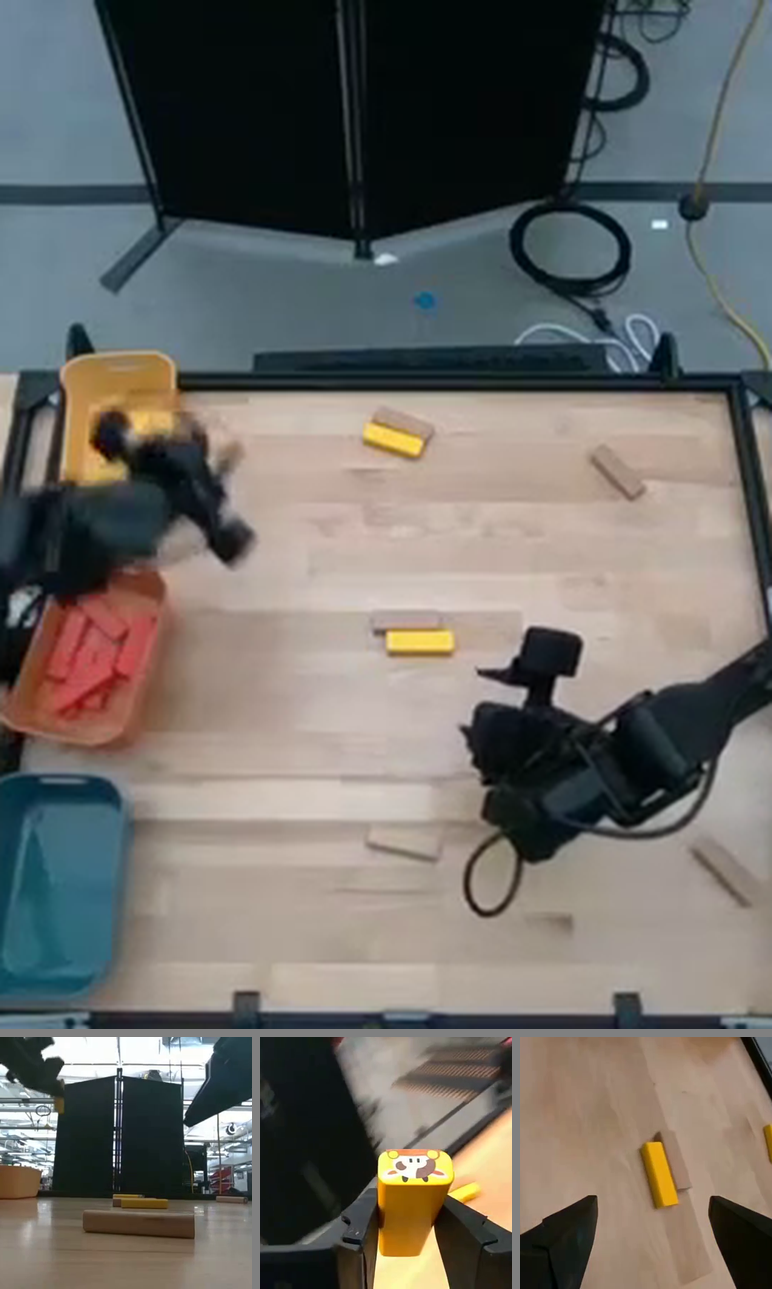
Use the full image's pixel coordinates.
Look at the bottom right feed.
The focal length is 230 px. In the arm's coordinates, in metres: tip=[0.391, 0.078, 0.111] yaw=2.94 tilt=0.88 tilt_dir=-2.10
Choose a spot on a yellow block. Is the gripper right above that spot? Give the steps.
Yellow block: at (659, 1174)
Spot straight below the gripper: (596, 1237)
Error right in the picture ≈ 0.061 m
Error up in the picture ≈ 0.069 m
Picture right, in the arm's axes = (cos(yaw), sin(yaw)) = (cos(2.94), sin(2.94)) = (-0.980, 0.200)
Picture up, in the arm's axes = (-sin(yaw), cos(yaw)) = (-0.200, -0.980)
Move = error right × picture right + error up × picture up = 0.061 × (-0.980, 0.200) + 0.069 × (-0.200, -0.980) = (-0.074, -0.055) m
Goal = tip + move = (0.391, 0.078) + (-0.074, -0.055) = (0.317, 0.023) m
Length of the move = √((-0.074)² + (-0.055)²) = 0.092 m
Lined up (within 0.02 m)? 0.092 ≥ 0.02, so no
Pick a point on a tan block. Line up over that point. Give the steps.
Tan block: at (675, 1170)
Spot straight below the gripper: (596, 1237)
Error right in the picture ≈ 0.086 m
Error up in the picture ≈ 0.080 m
Picture right, in the arm's axes = (cos(yaw), sin(yaw)) = (cos(2.94), sin(2.94)) = (-0.980, 0.200)
Picture up, in the arm's axes = (-sin(yaw), cos(yaw)) = (-0.200, -0.980)
Move = error right × picture right + error up × picture up = 0.086 × (-0.980, 0.200) + 0.080 × (-0.200, -0.980) = (-0.100, -0.061) m
Goal = tip + move = (0.391, 0.078) + (-0.100, -0.061) = (0.291, 0.017) m
Length of the move = √((-0.100)² + (-0.061)²) = 0.117 m
Lined up before moving (within 0.02 m)? 0.117 ≥ 0.02, so no
